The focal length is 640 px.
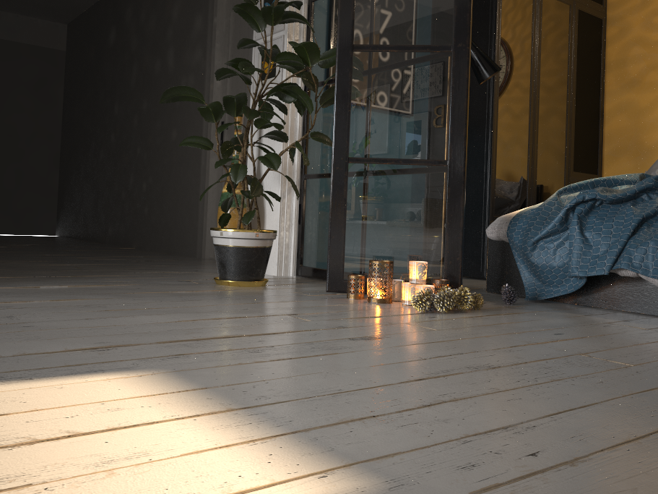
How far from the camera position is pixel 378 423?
3.77ft

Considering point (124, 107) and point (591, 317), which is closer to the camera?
point (591, 317)

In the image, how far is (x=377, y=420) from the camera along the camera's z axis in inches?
45.9

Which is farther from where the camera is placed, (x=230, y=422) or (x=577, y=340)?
(x=577, y=340)

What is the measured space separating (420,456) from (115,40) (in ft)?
23.8

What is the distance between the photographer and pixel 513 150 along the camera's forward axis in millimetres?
4538

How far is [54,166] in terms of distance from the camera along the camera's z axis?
29.1ft

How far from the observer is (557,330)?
2315 mm

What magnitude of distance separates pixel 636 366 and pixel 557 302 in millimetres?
1526

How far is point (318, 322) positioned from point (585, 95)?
12.5ft

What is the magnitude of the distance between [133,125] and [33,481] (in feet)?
20.6

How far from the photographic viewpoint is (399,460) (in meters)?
0.98

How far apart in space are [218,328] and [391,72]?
5.43 feet

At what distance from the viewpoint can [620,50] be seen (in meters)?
5.17

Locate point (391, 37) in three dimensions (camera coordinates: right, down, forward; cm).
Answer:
(30, -102, 307)

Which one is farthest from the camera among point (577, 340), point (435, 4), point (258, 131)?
point (258, 131)

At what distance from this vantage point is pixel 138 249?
6417 millimetres

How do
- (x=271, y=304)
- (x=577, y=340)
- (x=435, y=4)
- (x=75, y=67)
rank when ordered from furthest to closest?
(x=75, y=67)
(x=435, y=4)
(x=271, y=304)
(x=577, y=340)

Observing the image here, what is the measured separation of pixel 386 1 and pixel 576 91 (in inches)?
101

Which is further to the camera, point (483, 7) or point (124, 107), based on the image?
point (124, 107)

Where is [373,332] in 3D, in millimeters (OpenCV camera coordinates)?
(145, 275, 2104)

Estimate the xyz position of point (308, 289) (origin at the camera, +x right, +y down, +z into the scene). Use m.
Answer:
(-0.11, 0.22, 3.35)

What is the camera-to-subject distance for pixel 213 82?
17.6ft
